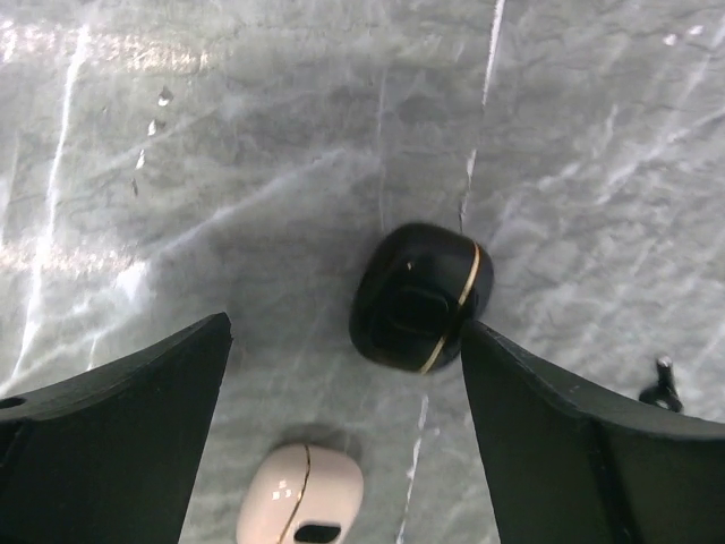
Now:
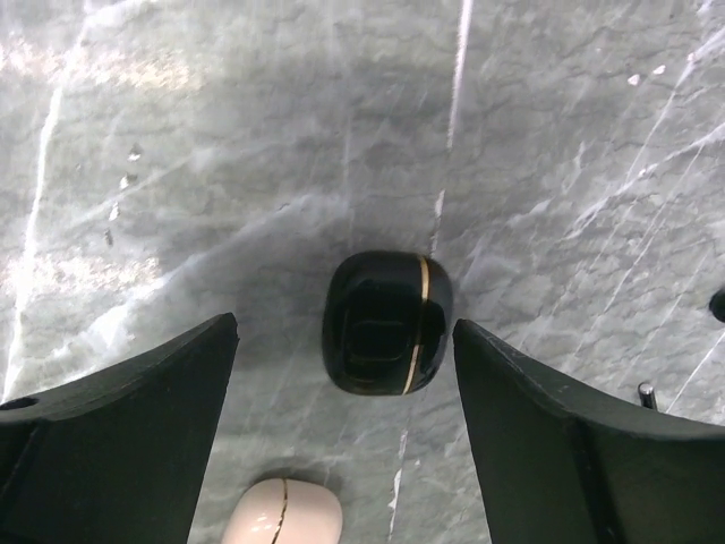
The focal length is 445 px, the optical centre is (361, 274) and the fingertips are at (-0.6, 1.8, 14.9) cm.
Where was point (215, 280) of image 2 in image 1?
[242, 236]
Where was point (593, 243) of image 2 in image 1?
[620, 209]
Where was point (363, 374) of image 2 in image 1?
[388, 347]
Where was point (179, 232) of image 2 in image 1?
[207, 184]
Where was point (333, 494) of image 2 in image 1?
[354, 462]
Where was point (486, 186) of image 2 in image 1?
[518, 146]
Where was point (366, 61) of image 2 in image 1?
[404, 9]
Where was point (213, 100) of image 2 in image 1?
[246, 44]
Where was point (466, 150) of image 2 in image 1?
[500, 107]
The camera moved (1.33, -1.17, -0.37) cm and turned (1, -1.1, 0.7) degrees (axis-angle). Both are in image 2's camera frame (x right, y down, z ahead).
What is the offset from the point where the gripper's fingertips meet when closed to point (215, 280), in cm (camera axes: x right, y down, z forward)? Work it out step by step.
In image 1: (242, 236)
Lens distortion: small
Without the rotation = (242, 236) rotated by (-1, 1.1, -0.7) degrees = (251, 245)
Disparity in x = 251 − 215 = 36 px
Pixels from centre = 251 − 361 = -110 px
Depth = (focal length × move right − pixels from centre × move ahead) / disparity = (445 × 1.33 − (-110) × (-0.37)) / 36 = (591.85 − 40.7) / 36 = 551.15 / 36 = 15.3 cm
Right of the camera = (x − centre x) × depth / focal length = (215 − 361) × 15.3 / 445 = -5.0 cm
Down from the camera = (y − centre y) × depth / focal length = (280 − 274) × 15.3 / 445 = 0.2 cm
From the fingertips = (right, down, depth) − fingertips = (-5.0, 0.2, 15.3) − (-0.6, 1.8, 14.9) = (-4.4, -1.6, 0.4) cm
Between the fingers? maybe
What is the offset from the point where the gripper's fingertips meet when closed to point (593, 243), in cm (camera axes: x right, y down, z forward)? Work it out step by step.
In image 1: (620, 209)
Lens distortion: small
Without the rotation = (620, 209) rotated by (-1, 1.1, -0.7) degrees = (630, 213)
Disparity in x = 630 − 593 = 37 px
Pixels from centre = 630 − 361 = 269 px
Depth = (focal length × move right − pixels from centre × move ahead) / disparity = (445 × 1.33 − 269 × (-0.37)) / 37 = (591.85 − (-99.53)) / 37 = 691.38 / 37 = 18.7 cm
Right of the camera = (x − centre x) × depth / focal length = (593 − 361) × 18.7 / 445 = 9.7 cm
Down from the camera = (y − centre y) × depth / focal length = (243 − 274) × 18.7 / 445 = -1.3 cm
From the fingertips = (right, down, depth) − fingertips = (9.7, -1.3, 18.7) − (-0.6, 1.8, 14.9) = (10.3, -3.1, 3.8) cm
Between the fingers? no
